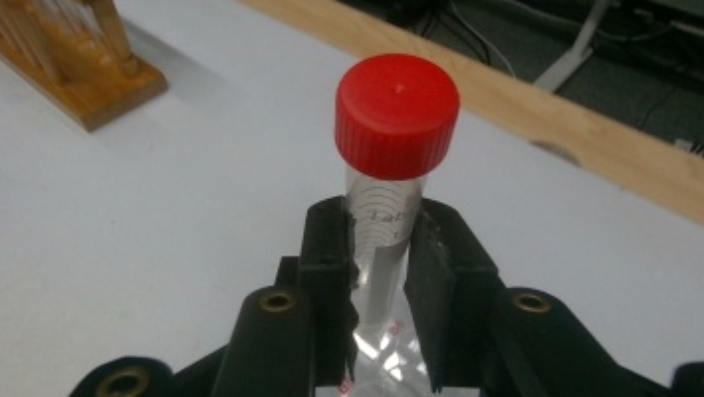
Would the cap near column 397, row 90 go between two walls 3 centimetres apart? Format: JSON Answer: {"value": true}
